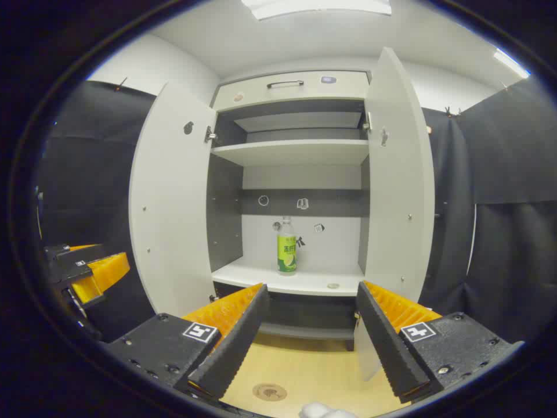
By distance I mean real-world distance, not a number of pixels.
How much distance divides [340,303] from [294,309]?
0.187 m

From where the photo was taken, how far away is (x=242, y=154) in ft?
1.944

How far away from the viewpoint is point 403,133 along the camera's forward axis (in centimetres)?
20.0

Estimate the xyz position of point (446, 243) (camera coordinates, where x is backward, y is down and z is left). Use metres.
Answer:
(-0.718, 0.222, -0.939)

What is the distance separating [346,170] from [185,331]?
0.698 meters

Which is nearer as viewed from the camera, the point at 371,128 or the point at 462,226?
the point at 371,128

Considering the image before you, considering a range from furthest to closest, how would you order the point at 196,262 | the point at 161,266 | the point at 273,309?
the point at 273,309 → the point at 196,262 → the point at 161,266

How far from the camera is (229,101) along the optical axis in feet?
1.718

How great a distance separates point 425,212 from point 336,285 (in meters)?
0.387

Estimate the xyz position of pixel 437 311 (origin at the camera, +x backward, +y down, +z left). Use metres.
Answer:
(-0.680, 0.764, -0.987)

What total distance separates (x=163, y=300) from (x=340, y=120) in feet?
2.854

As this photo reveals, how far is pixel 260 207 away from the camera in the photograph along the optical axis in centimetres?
74.9

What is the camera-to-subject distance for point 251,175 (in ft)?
2.489

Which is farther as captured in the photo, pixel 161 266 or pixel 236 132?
pixel 236 132

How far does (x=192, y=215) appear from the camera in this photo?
48.9cm

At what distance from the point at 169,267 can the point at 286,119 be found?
685 mm

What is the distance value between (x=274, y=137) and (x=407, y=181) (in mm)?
677

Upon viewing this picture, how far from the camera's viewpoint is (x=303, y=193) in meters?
0.700

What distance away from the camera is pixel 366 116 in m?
0.412

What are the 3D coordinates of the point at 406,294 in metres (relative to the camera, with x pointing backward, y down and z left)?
(-0.172, 0.126, -0.158)

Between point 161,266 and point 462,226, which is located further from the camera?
point 462,226

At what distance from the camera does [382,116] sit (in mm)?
283

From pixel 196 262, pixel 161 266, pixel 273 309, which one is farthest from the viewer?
pixel 273 309
